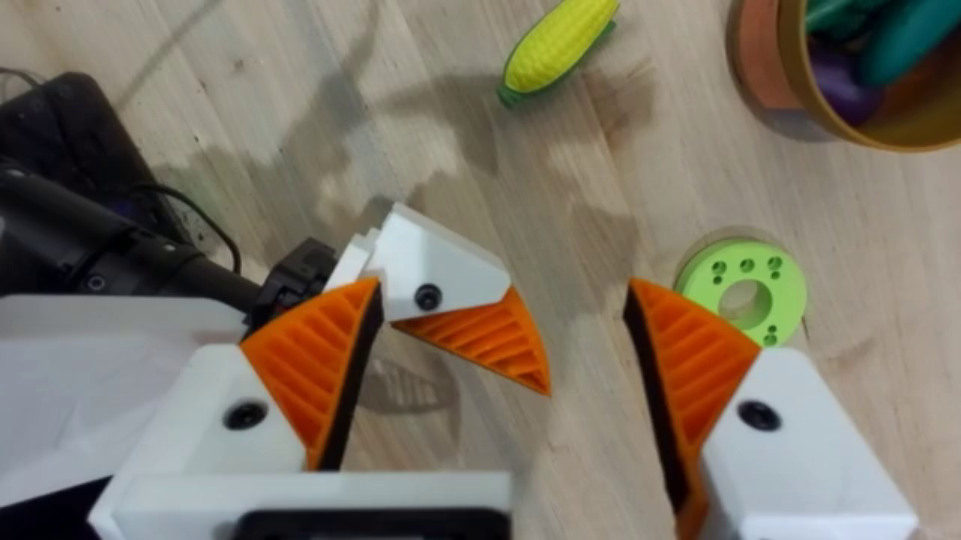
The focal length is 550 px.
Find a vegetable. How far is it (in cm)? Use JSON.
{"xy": [559, 42], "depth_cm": 32.4}
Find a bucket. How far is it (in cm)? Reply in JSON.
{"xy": [774, 75], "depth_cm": 29.8}
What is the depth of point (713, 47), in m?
0.35
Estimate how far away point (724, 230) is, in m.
0.39
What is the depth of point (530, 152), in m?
0.37
